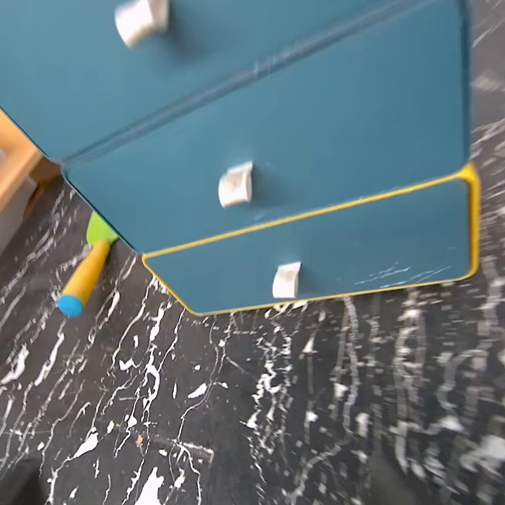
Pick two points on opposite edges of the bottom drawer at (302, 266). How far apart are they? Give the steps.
True size ≈ 19.1 cm
Opposite edges: (179, 300), (478, 218)
Size in the image = √((478 − 179)² + (300 − 218)²) = 310 px
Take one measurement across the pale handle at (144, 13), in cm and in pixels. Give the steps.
True size ≈ 2.0 cm
Opposite edges: (117, 27), (168, 2)
Size in the image = √((168 − 117)² + (27 − 2)²) = 57 px
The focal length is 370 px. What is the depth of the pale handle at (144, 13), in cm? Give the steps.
Depth = focal length × true size ÷ size in the image = 370 × 2.0 ÷ 57 = 13.0 cm
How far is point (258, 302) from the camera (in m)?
0.27
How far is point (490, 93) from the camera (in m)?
0.28
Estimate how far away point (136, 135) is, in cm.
18.5
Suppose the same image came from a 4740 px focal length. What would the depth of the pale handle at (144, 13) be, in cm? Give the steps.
Depth = focal length × true size ÷ size in the image = 4740 × 2.0 ÷ 57 = 166.3 cm
